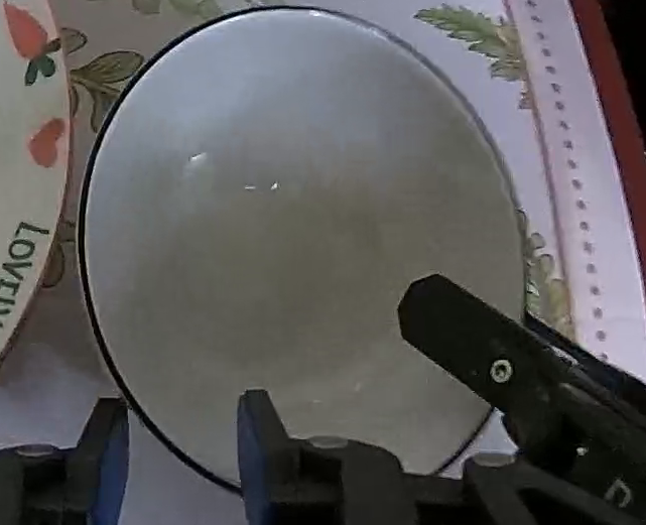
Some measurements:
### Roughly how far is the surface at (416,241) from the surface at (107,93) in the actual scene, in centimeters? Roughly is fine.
10 centimeters

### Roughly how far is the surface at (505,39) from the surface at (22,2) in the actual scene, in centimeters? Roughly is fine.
23 centimeters

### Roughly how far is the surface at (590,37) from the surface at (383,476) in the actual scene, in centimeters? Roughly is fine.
33 centimeters

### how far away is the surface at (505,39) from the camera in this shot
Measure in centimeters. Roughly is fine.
It's roughly 33 centimeters from the lens.

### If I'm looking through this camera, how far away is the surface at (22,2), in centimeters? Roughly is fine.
That's 17 centimeters.

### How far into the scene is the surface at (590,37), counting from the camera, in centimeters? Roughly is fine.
Depth: 37 centimeters.

